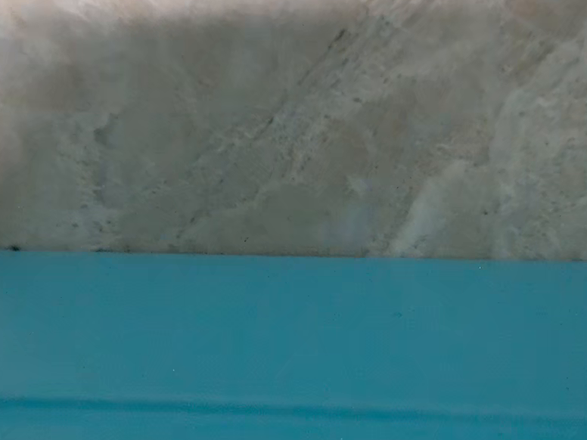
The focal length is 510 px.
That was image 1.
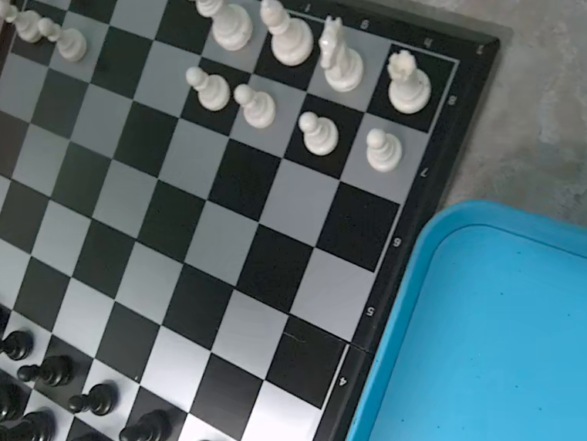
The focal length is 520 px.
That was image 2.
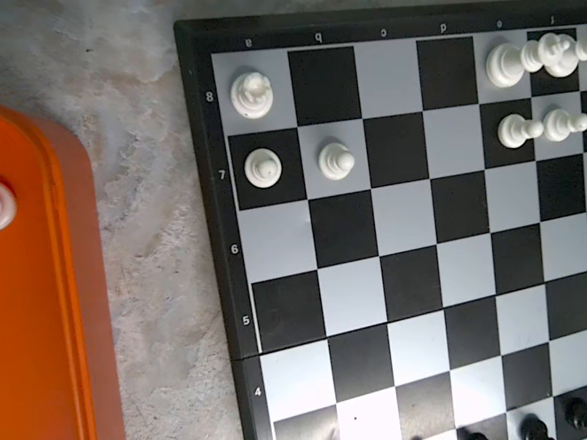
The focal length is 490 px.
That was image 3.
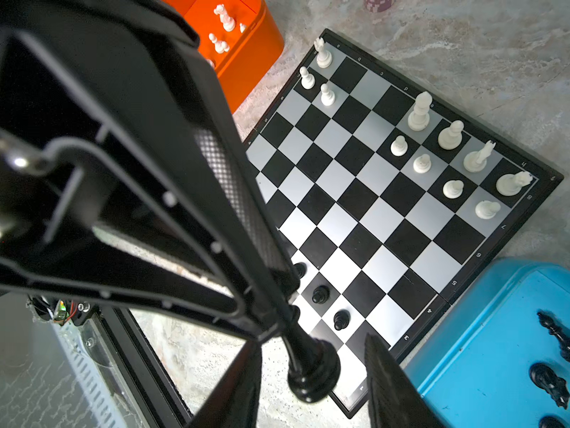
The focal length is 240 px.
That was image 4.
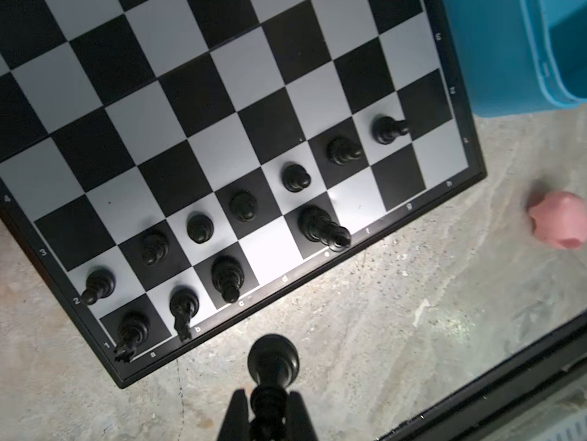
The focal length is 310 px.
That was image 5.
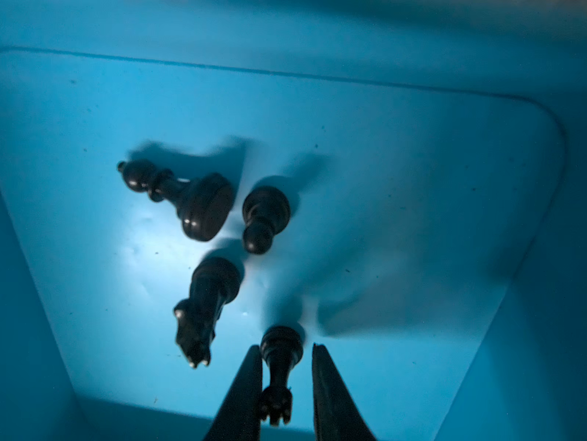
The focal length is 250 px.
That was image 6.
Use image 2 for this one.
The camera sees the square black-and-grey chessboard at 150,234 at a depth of 28.2 cm.
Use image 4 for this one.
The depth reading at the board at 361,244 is 23.9 cm.
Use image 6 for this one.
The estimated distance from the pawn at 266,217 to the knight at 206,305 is 3.2 cm.
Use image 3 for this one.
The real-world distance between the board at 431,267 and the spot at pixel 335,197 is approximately 6.1 cm.
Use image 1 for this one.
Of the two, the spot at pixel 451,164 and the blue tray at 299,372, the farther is the spot at pixel 451,164.
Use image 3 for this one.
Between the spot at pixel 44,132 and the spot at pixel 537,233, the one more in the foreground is the spot at pixel 44,132.
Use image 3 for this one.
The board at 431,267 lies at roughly 24.4 cm from the camera.
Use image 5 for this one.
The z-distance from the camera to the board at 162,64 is 16.1 cm.
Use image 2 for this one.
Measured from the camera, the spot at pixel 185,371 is 26.0 cm away.
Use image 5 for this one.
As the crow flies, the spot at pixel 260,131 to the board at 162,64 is 6.2 cm.
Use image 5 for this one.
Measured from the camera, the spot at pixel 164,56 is 16.0 cm away.
